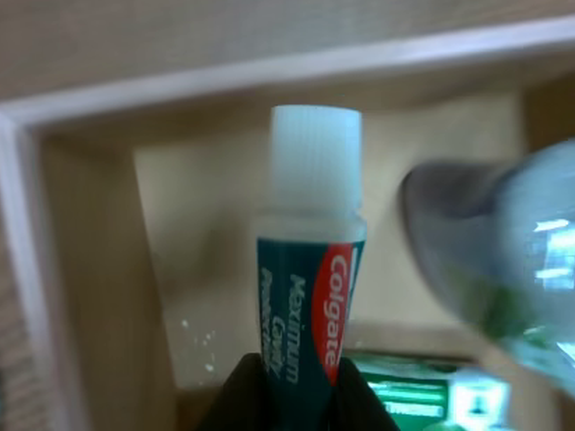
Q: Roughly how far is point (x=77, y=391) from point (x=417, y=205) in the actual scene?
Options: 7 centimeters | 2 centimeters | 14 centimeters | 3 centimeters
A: 14 centimeters
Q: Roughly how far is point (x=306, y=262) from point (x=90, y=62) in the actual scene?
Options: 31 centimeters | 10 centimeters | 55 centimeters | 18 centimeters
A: 18 centimeters
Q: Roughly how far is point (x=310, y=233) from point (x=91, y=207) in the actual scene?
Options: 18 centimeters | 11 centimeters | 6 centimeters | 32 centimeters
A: 11 centimeters
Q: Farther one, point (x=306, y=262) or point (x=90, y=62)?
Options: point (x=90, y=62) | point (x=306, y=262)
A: point (x=90, y=62)
